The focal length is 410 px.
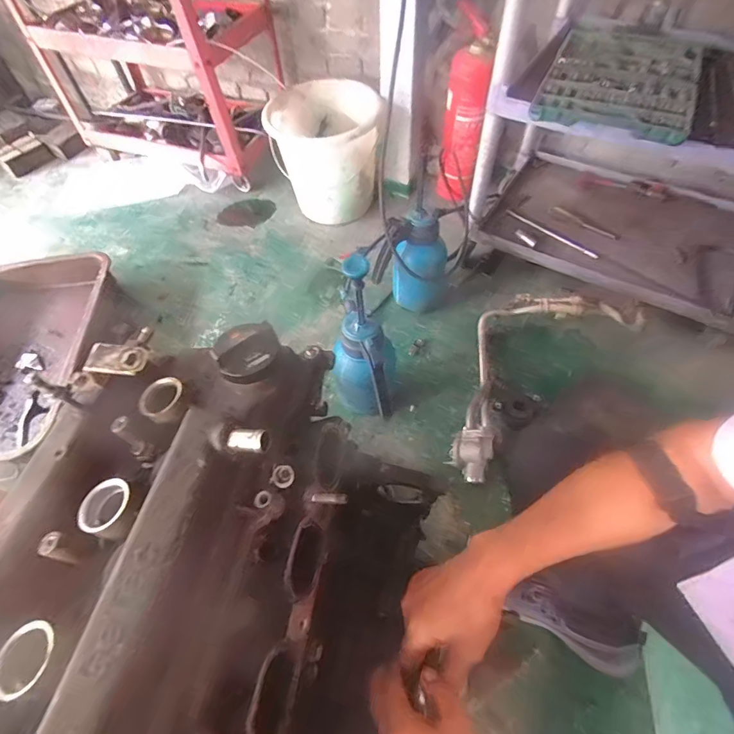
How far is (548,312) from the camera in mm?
962

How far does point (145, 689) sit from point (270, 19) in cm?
151.7

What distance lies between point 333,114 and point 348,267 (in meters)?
0.862

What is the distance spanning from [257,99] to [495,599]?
1702 millimetres

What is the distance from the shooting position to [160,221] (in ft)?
4.470

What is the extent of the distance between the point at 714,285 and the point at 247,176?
131.9 centimetres

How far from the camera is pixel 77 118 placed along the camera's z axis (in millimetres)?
1453

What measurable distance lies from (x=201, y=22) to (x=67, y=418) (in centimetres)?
133.4

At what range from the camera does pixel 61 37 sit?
118.5 centimetres

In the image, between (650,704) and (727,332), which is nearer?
(650,704)

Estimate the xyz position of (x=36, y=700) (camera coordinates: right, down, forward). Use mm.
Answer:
(-191, 192, 235)

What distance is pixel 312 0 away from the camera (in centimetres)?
116.3

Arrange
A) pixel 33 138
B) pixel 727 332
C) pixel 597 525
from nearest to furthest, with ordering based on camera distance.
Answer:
1. pixel 597 525
2. pixel 727 332
3. pixel 33 138

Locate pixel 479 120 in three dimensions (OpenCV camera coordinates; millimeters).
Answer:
(310, -678, 1126)

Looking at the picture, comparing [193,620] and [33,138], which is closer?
[193,620]

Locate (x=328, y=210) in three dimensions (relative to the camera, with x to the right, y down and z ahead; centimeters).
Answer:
(-12.3, -49.7, 129.7)

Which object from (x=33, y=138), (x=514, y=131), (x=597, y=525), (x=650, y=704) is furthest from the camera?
(x=33, y=138)

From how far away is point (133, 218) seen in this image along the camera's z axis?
1.342m

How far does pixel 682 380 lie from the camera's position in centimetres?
113.4

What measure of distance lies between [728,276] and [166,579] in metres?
1.222

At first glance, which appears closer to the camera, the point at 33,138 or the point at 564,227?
the point at 564,227

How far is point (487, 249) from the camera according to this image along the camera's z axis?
112.4 cm

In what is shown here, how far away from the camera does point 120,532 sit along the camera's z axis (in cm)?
28.4
